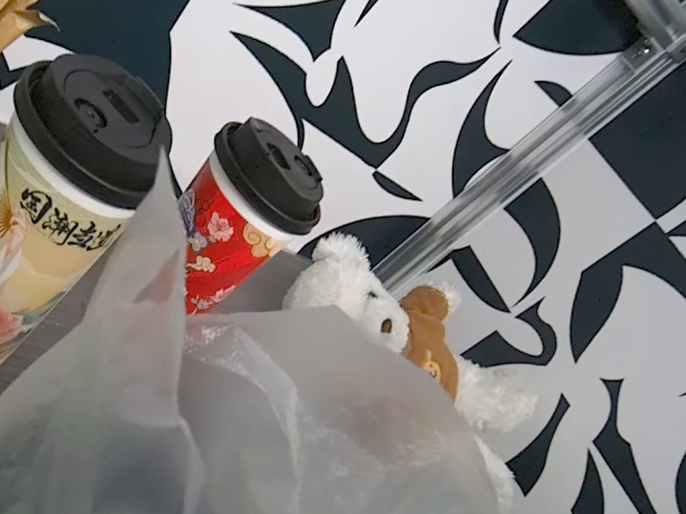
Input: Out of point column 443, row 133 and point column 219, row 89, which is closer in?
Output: point column 219, row 89
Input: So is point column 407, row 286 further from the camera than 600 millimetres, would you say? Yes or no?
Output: yes
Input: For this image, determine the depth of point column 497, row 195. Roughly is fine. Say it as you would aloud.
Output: nine hundred forty-three millimetres
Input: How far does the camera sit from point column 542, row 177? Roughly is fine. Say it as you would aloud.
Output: nine hundred thirty-seven millimetres
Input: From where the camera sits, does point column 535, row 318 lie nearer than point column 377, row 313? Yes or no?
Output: no
